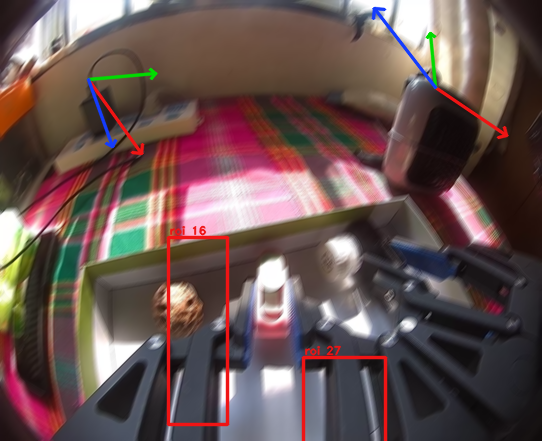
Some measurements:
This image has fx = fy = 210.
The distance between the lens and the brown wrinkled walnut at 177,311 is 9.2 centimeters.
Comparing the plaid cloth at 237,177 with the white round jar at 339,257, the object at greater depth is the plaid cloth.
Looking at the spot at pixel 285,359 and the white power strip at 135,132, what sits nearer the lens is the spot at pixel 285,359.
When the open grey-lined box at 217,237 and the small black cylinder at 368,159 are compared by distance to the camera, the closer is the open grey-lined box.
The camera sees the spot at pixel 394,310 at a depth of 12.3 centimeters.
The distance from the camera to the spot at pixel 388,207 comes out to 14.6 centimeters.
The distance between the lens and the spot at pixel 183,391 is 4.3 centimeters.
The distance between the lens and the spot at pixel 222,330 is 7.4 centimeters.
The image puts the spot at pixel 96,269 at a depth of 9.6 centimeters.
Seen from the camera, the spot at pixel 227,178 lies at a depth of 19.0 centimeters.
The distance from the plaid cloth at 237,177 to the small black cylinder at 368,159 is 15.8 centimeters.
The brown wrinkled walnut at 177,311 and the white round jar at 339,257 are 9.4 centimeters apart.
